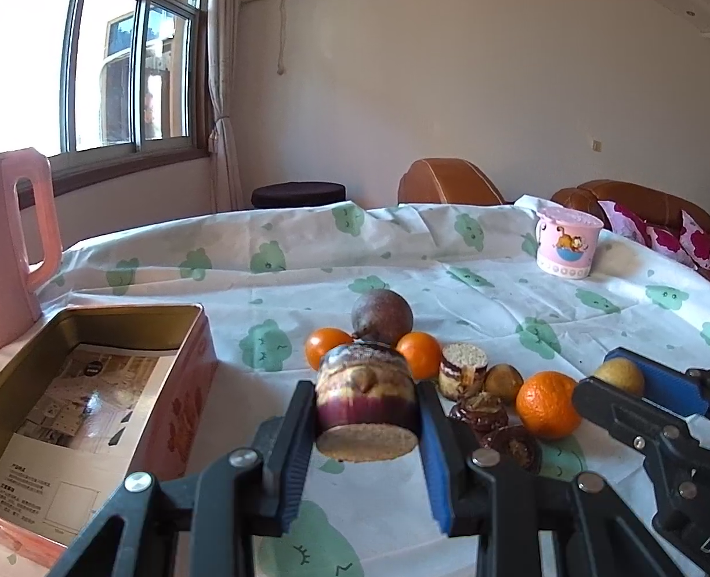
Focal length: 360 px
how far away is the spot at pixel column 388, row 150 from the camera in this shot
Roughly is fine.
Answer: 239 centimeters
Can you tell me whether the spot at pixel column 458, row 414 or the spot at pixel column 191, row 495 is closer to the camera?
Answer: the spot at pixel column 191, row 495
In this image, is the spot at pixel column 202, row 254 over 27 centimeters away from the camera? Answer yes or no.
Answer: yes
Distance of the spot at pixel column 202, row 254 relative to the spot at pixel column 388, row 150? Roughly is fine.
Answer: 223 centimeters
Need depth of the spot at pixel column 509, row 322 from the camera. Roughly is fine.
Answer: 31 centimeters
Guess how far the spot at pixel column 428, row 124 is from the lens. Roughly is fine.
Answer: 230 centimeters
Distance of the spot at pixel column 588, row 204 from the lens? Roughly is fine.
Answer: 206 centimeters
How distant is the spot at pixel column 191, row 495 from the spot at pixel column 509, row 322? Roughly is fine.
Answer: 31 centimeters
